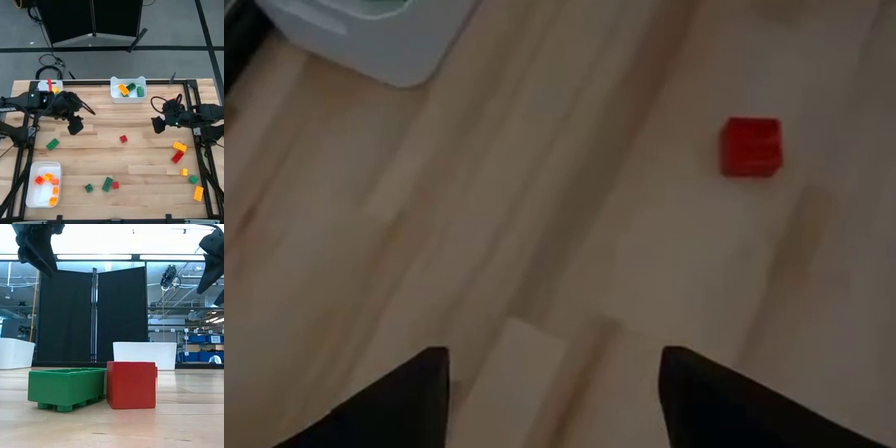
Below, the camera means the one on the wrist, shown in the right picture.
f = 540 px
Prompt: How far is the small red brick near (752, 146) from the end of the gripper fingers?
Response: 28.2 cm

